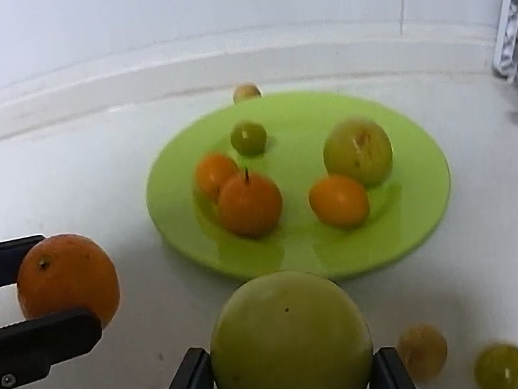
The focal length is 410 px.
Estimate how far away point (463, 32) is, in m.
0.41
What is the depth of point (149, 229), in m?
0.28
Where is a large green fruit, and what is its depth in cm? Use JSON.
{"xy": [291, 351], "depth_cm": 10.0}
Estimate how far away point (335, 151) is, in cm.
26.8
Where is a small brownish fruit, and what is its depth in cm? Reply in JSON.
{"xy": [423, 351], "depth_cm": 18.0}
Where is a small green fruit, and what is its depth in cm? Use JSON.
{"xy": [503, 369], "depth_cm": 17.0}
